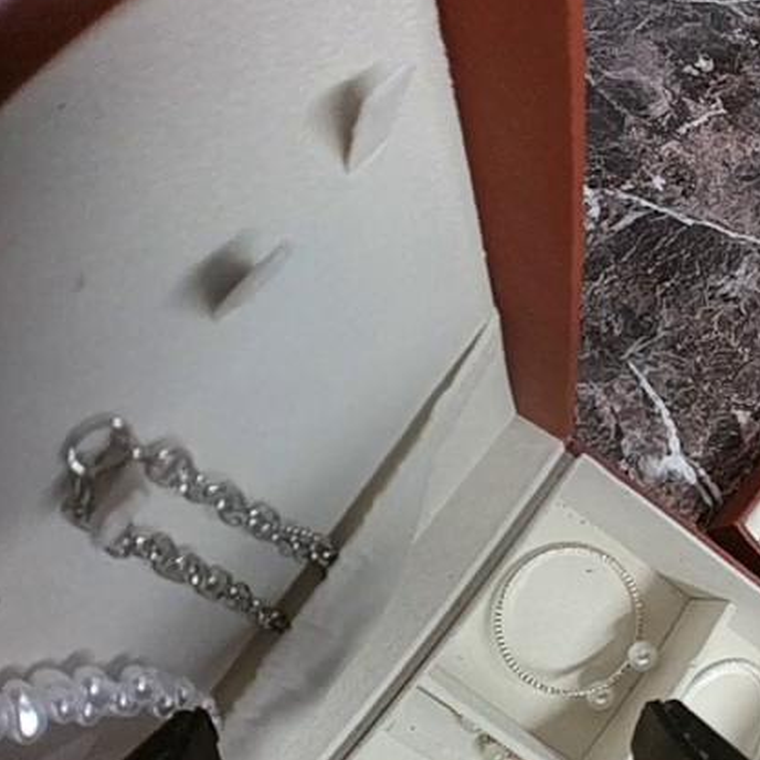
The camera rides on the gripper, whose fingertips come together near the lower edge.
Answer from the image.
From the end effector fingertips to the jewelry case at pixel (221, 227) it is 3.3 in.
